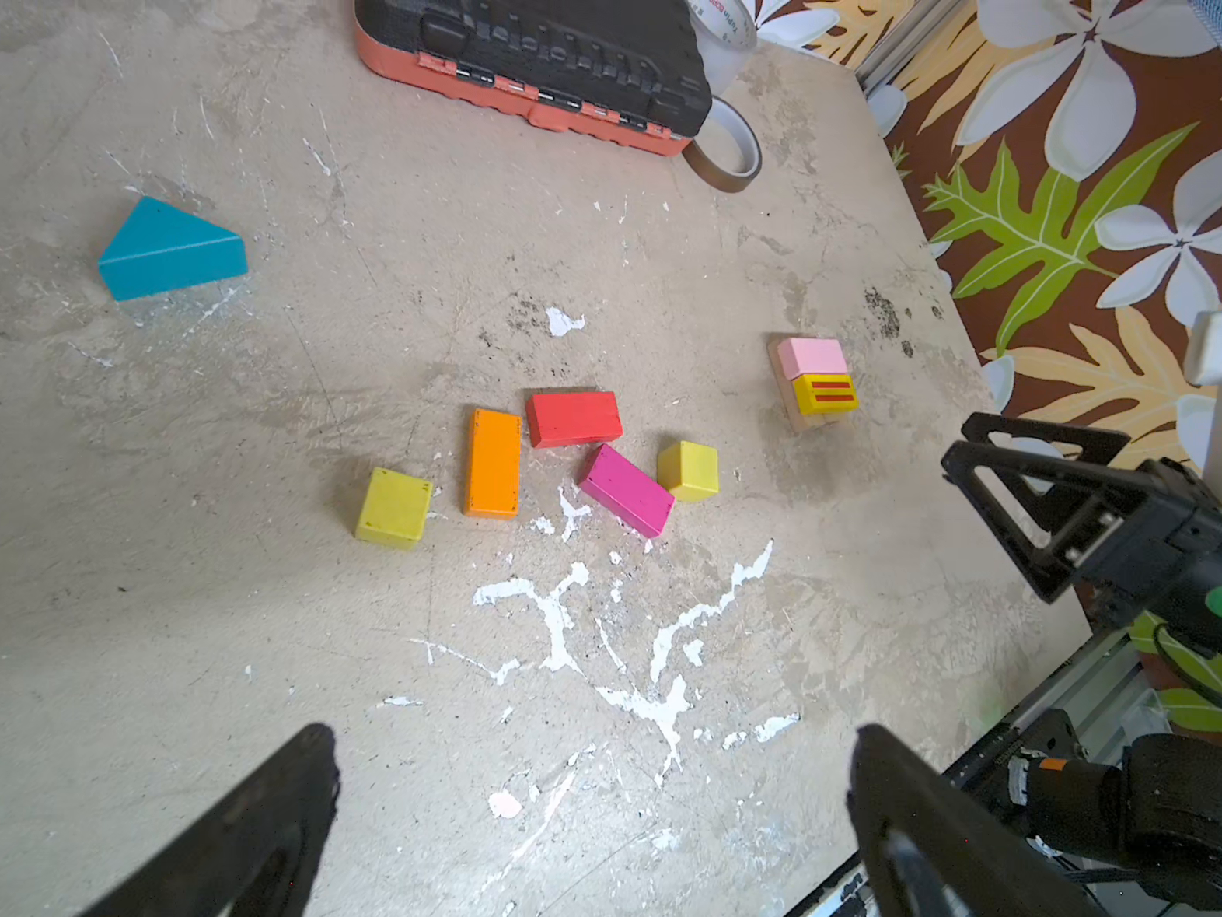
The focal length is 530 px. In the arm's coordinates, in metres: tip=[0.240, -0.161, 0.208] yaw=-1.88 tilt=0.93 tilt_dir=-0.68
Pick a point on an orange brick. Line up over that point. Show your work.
Orange brick: pixel (495, 429)
Spot straight below the gripper: (411, 713)
Error right in the image ≈ 0.027 m
Error up in the image ≈ 0.142 m
Image right, in the arm's axes = (cos(yaw), sin(yaw)) = (cos(-1.88), sin(-1.88)) = (-0.304, -0.953)
Image up, in the arm's axes = (-sin(yaw), cos(yaw)) = (0.953, -0.304)
Move = error right * image right + error up * image up = 0.027 * (-0.304, -0.953) + 0.142 * (0.953, -0.304) = (0.127, -0.069) m
Goal = tip + move = (0.240, -0.161) + (0.127, -0.069) = (0.367, -0.230) m
Distance to move = sqrt(0.127^2 + (-0.069)^2) = 0.145 m
Lined up already (within 0.02 m)? 0.145 >= 0.02, so no
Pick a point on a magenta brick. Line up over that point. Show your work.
Magenta brick: pixel (614, 484)
Spot straight below the gripper: (411, 713)
Error right in the image ≈ 0.106 m
Error up in the image ≈ 0.122 m
Image right, in the arm's axes = (cos(yaw), sin(yaw)) = (cos(-1.88), sin(-1.88)) = (-0.304, -0.953)
Image up, in the arm's axes = (-sin(yaw), cos(yaw)) = (0.953, -0.304)
Move = error right * image right + error up * image up = 0.106 * (-0.304, -0.953) + 0.122 * (0.953, -0.304) = (0.084, -0.138) m
Goal = tip + move = (0.240, -0.161) + (0.084, -0.138) = (0.324, -0.299) m
Distance to move = sqrt(0.084^2 + (-0.138)^2) = 0.162 m
Lined up already (within 0.02 m)? 0.162 >= 0.02, so no
